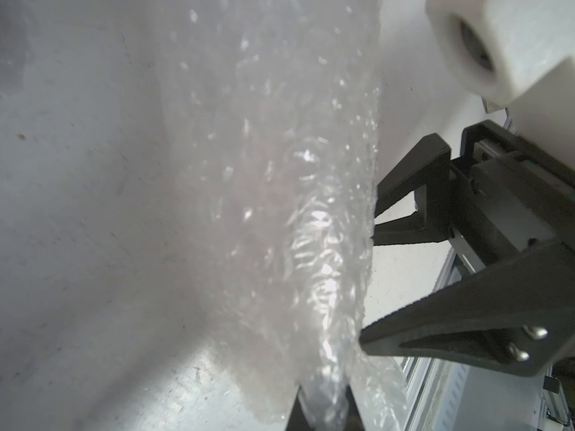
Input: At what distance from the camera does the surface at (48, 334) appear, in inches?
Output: Around 3.7 inches.
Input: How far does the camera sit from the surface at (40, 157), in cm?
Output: Around 9.5 centimeters.
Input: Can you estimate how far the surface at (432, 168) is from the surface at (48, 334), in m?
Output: Around 0.185 meters.
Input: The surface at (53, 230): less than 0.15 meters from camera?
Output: Yes.
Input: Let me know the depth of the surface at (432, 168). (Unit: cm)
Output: Around 13.1 centimeters.
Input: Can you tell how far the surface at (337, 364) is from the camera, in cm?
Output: Around 7.2 centimeters.
